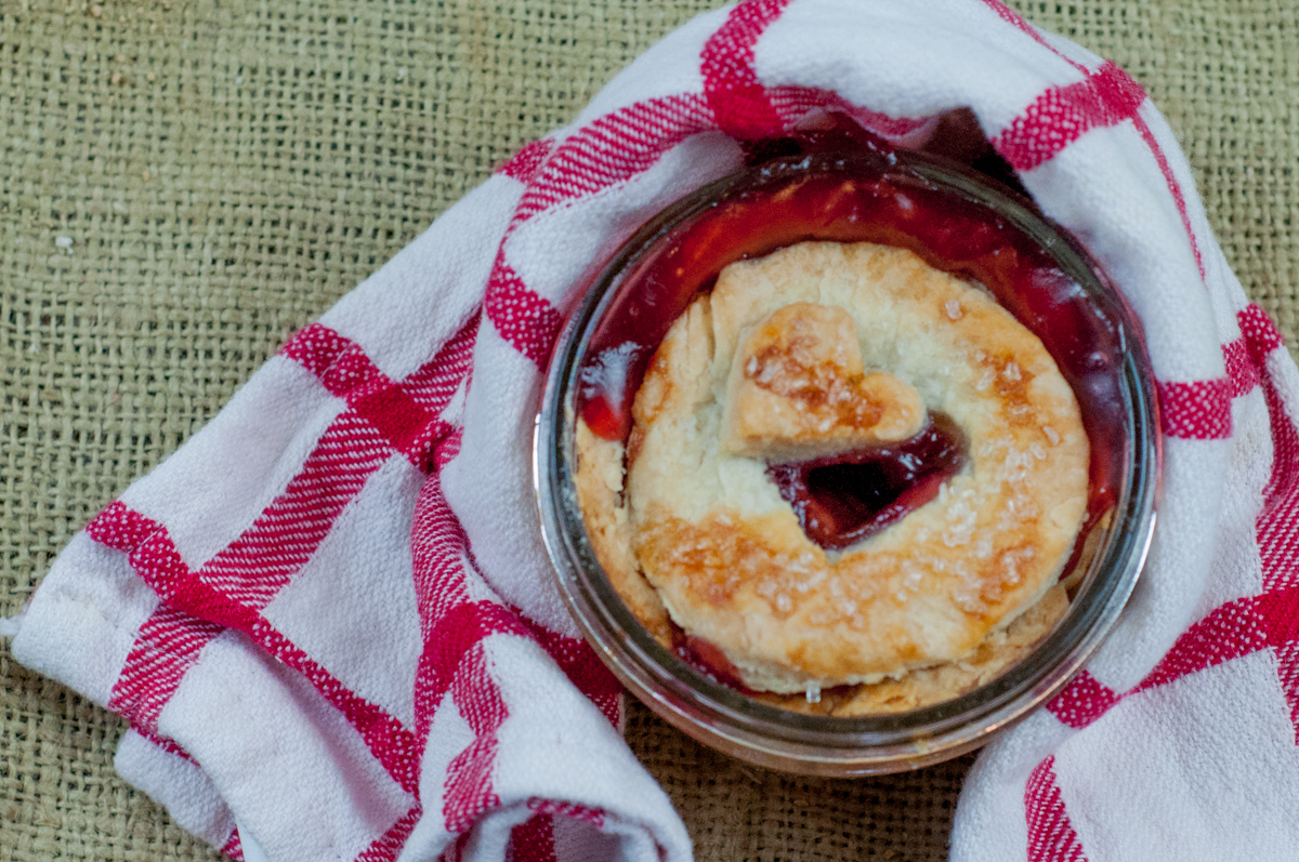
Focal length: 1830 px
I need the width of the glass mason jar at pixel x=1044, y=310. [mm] 88 millimetres
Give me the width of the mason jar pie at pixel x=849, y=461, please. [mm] 86 millimetres
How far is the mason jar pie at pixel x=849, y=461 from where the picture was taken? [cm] 25.1 centimetres
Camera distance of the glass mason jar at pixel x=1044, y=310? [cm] 25.8 centimetres
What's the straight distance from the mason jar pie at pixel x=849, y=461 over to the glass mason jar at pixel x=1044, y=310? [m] 0.036 metres
